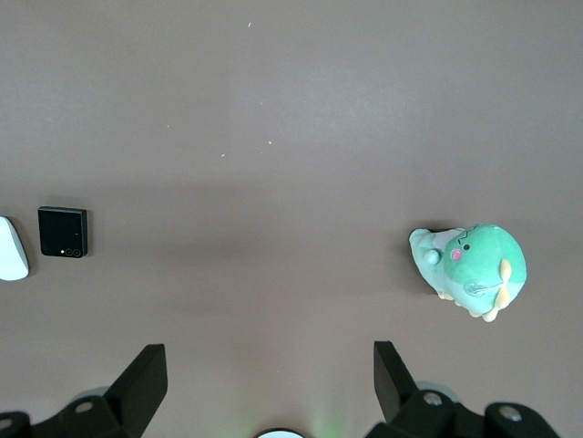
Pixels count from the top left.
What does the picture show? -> A robot gripper's view of a plain grey surface with a few small objects spread out on it, including a plush toy.
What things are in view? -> There is a plush toy, a small black square object, a white rounded object at the left edge, part of a white object at the bottom edge, and two black gripper fingers.
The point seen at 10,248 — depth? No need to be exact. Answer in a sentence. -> The camera's distance to the point seen at 10,248 comes out to 595 millimeters.
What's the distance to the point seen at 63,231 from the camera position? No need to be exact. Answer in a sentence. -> From where the picture was taken, the point seen at 63,231 is about 589 millimeters away.
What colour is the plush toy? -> It is mostly mint green.
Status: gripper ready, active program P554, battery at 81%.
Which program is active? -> Program P554.
